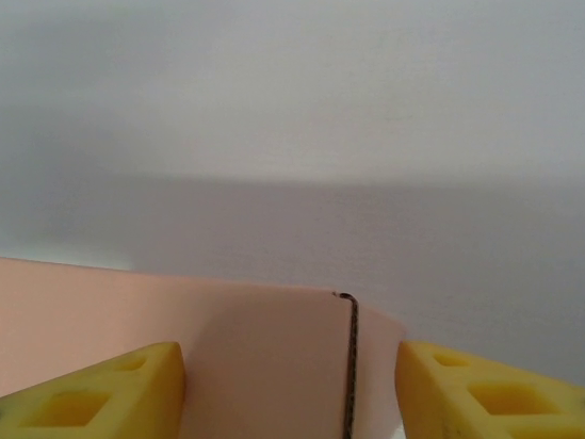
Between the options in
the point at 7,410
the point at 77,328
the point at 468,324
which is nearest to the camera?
the point at 7,410

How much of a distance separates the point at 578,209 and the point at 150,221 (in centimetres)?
20.4

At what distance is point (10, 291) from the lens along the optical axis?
5.24 inches

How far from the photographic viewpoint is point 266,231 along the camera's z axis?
0.678ft

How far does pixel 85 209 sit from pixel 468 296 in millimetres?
216

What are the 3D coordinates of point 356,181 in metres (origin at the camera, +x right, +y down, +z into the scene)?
(0.030, -0.018, 0.198)

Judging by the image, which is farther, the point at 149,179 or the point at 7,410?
the point at 149,179

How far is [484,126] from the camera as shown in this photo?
186 millimetres

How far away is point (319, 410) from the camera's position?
9.1 cm

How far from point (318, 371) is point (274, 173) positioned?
0.14m

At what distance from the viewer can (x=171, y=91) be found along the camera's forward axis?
0.25 m

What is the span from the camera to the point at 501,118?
0.18 metres

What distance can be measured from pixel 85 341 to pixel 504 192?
0.17 metres

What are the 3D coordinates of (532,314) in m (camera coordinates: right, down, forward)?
(0.092, 0.036, 0.161)

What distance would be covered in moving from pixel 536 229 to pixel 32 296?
18.5cm

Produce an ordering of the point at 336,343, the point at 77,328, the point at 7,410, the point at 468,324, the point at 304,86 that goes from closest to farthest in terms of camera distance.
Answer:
the point at 7,410 < the point at 336,343 < the point at 77,328 < the point at 468,324 < the point at 304,86

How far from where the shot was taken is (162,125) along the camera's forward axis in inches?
9.75

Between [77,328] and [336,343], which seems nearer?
[336,343]

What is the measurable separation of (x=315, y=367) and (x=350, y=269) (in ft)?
0.32

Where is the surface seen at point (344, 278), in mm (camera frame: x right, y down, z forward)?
(23, 26, 188)

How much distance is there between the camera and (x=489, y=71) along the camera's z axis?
0.628 feet

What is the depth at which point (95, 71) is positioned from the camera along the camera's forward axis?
28.1 cm

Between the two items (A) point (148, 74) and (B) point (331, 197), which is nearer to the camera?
(B) point (331, 197)
